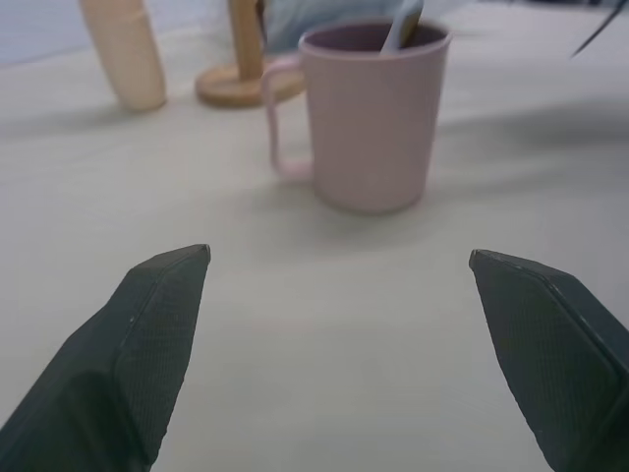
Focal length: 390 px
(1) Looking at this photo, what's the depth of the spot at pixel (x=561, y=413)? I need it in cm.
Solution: Looks like 6.7 centimeters.
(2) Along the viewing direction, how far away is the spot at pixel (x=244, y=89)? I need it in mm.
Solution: I'd estimate 407 millimeters.
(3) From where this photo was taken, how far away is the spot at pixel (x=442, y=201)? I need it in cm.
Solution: 24.8 centimeters or so.
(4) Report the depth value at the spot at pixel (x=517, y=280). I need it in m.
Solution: 0.082 meters.
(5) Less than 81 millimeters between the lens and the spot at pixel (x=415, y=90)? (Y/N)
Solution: N
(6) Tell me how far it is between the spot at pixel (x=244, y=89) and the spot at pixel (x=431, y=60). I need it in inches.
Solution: 10.4 inches or so.
